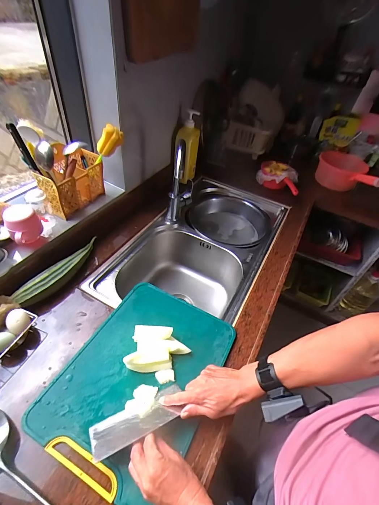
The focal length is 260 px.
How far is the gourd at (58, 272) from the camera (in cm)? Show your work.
Edges: (11, 297), (94, 242)
Physical size: about 27.0 cm
Size in pixels = sqrt((94 - 11)^2 + (297 - 242)^2) = 100 px
Distance from the camera = focal length * physical size / size in pixels = 260 * 27.0 / 100 = 70.2 cm
